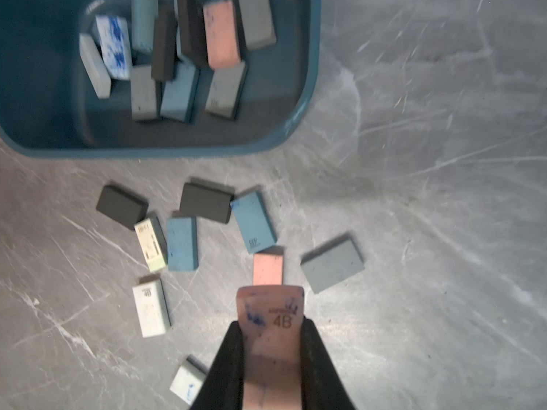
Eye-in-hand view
I'd like to know the width of the grey-blue eraser at (248,207). Answer in mm.
Roughly 25 mm
In the real world, how wide is the white eraser at (151,305)? Answer in mm.
Roughly 27 mm
Set the gripper width for the pink rectangular rubber eraser at (219,12): how wide is it? Answer in mm.
Roughly 25 mm
Give the depth of the grey-blue eraser at (248,207) relative to the camera. Answer in mm.
Roughly 204 mm
